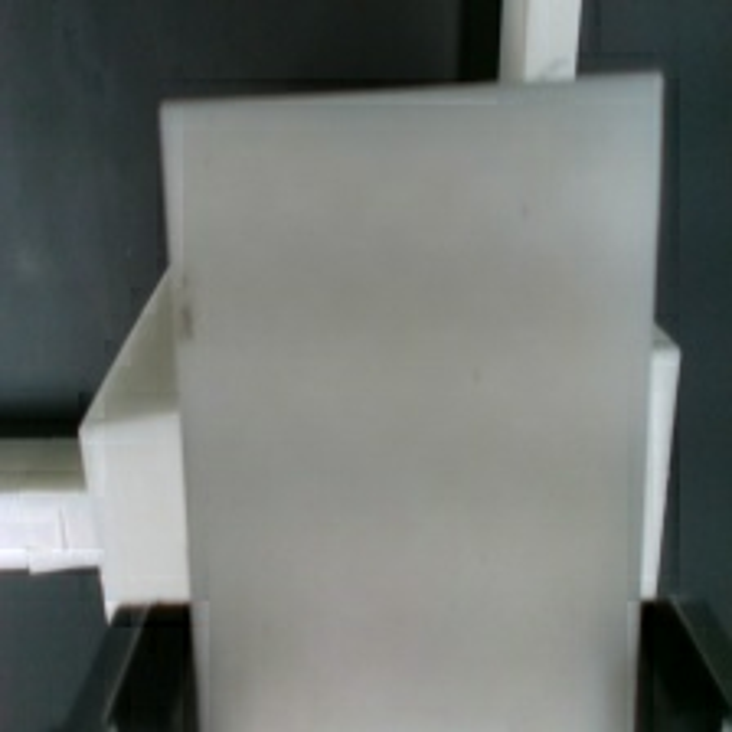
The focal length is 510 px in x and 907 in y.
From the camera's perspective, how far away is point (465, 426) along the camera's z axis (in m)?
0.07

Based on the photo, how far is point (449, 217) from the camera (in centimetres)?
6.7

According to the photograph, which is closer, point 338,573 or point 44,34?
point 338,573

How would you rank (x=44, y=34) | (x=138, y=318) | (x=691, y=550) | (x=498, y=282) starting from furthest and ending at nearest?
(x=691, y=550)
(x=138, y=318)
(x=44, y=34)
(x=498, y=282)

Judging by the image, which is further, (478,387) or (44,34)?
(44,34)

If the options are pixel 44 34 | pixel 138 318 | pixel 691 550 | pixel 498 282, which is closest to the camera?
pixel 498 282

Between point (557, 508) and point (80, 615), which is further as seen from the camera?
point (80, 615)

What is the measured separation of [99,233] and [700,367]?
0.29 m

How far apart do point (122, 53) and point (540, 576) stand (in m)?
0.20

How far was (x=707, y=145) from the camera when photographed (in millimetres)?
238

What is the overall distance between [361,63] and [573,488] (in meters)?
0.17

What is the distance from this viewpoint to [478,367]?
70 mm

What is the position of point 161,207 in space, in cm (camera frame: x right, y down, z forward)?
(-9.0, -3.7, 22.2)

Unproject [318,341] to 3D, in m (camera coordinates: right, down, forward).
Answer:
(-0.007, -0.001, 0.069)

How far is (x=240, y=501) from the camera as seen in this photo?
2.84 inches

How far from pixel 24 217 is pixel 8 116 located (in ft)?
0.08

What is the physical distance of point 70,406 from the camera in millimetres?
236

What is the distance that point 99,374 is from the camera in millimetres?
234

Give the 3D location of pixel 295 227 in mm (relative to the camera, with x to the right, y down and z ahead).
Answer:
(-10, -10, 67)

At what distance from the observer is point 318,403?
70 mm

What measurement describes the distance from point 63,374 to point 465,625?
220 mm

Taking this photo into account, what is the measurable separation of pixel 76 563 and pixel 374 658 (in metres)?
0.19

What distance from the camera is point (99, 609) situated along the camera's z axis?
25.6cm
